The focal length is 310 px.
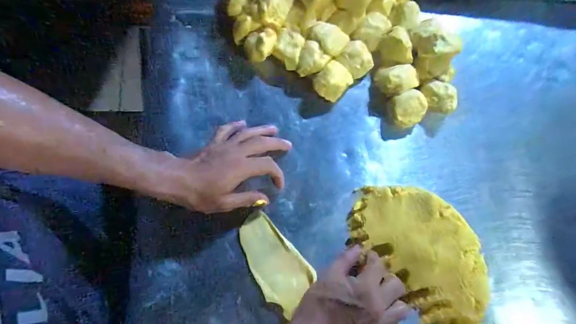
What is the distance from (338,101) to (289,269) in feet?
0.843

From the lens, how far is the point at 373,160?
46.7 centimetres

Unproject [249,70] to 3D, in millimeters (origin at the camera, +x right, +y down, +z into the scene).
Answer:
(-61, -143, 487)

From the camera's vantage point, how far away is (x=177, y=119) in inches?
18.45

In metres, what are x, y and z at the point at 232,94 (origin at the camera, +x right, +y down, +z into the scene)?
(-0.085, -0.105, 0.482)

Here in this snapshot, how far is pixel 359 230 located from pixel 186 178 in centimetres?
24.3

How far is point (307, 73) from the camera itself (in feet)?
1.530

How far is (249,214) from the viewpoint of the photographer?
1.436 feet

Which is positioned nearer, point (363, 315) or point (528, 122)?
point (363, 315)

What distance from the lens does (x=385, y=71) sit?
0.459m

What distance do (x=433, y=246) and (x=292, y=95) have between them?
292 millimetres

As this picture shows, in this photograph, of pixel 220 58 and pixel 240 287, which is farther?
pixel 220 58

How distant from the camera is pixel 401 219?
16.67 inches

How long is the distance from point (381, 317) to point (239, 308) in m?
0.183

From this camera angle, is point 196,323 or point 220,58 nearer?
point 196,323

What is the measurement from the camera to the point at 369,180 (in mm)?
459

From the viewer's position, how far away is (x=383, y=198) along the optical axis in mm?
435

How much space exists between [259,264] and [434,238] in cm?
23.8

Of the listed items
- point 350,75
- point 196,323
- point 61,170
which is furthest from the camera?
point 350,75

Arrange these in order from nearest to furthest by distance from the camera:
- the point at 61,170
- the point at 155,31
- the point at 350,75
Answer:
the point at 61,170
the point at 350,75
the point at 155,31

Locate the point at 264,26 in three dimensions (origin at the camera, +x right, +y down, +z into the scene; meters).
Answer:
(-0.034, -0.197, 0.451)

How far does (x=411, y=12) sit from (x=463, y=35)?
9.9 cm

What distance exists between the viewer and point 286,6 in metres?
0.447
